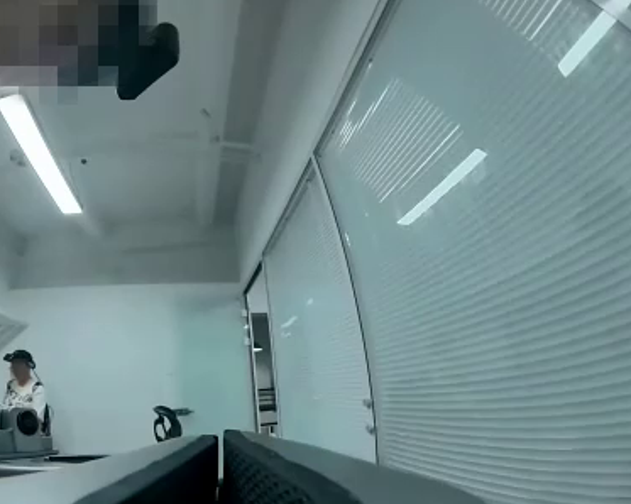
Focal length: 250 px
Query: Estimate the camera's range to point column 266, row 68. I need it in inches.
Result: 75.1 in.
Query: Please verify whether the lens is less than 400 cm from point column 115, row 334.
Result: Yes.
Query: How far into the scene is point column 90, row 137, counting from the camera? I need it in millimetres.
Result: 1638 mm.
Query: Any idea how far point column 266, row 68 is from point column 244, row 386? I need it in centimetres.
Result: 291.9 cm.
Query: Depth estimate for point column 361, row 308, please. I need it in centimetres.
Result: 98.6 cm.
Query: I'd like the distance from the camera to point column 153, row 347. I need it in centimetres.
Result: 210.4 cm.
